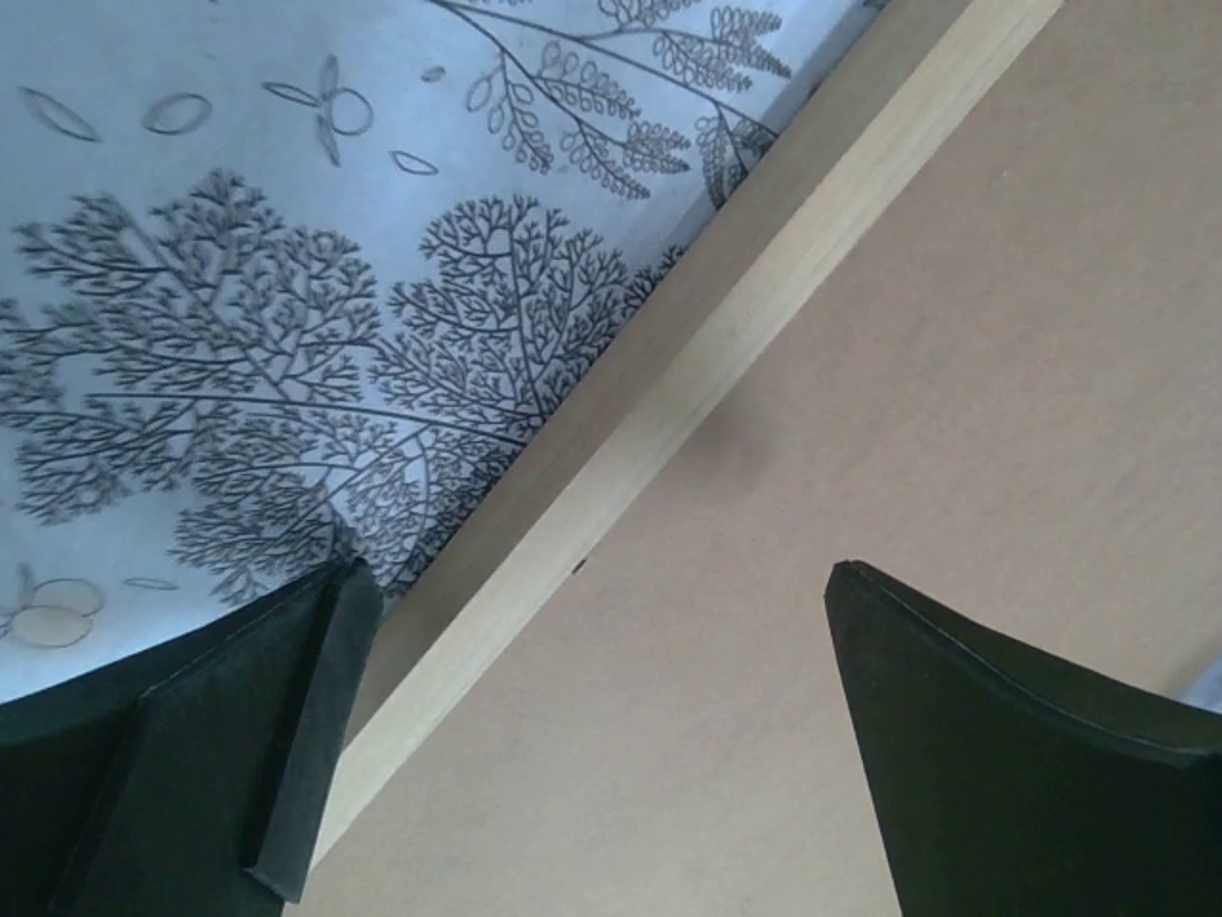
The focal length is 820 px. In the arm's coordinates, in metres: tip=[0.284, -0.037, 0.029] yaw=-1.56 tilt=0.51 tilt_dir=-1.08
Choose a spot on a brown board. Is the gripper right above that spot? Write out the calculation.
Brown board: at (1064, 415)
Where the gripper would land: (587, 561)
Offset right in the picture ~ 0.137 m
Offset up in the picture ~ -0.010 m (measured parallel to the ground, though from here the point appears above the landing spot)
Picture right, in the arm's axes = (cos(yaw), sin(yaw)) = (cos(-1.56), sin(-1.56)) = (0.011, -1.000)
Picture up, in the arm's axes = (-sin(yaw), cos(yaw)) = (1.000, 0.011)
Move = offset right * picture right + offset up * picture up = 0.137 * (0.011, -1.000) + (-0.010) * (1.000, 0.011) = (-0.008, -0.137) m
New position = tip + move = (0.284, -0.037) + (-0.008, -0.137) = (0.276, -0.174) m
Length of the move = sqrt((-0.008)**2 + (-0.137)**2) = 0.137 m
Lined up (within 0.02 m)? 0.137 >= 0.02, so no
